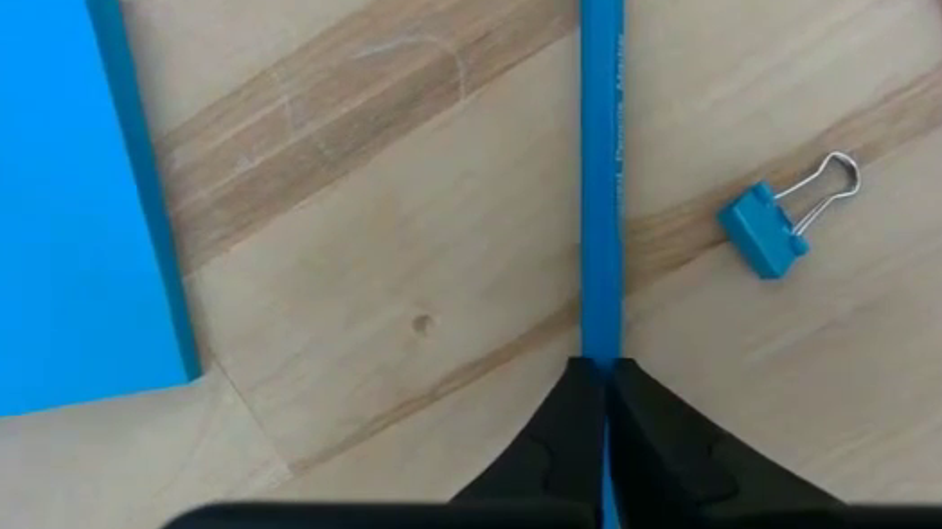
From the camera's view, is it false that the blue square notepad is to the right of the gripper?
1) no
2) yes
2)
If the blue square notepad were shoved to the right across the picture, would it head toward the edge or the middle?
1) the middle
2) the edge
1)
